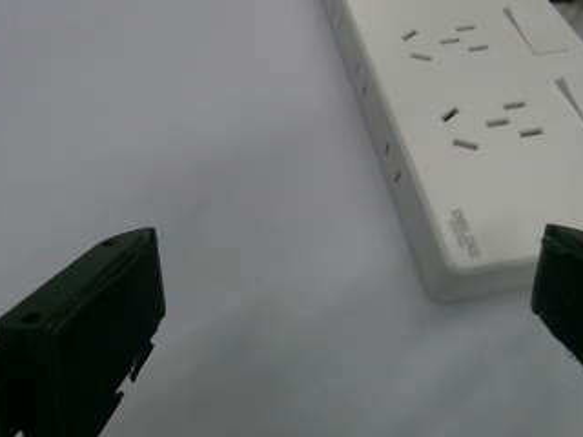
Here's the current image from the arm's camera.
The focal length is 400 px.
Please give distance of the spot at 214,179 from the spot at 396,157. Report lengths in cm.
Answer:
7.0
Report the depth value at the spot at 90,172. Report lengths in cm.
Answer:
16.2
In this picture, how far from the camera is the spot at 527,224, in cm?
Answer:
11.1
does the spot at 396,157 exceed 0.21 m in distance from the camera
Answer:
No.
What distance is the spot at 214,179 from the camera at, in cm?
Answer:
15.7
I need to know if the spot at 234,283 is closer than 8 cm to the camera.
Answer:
No.
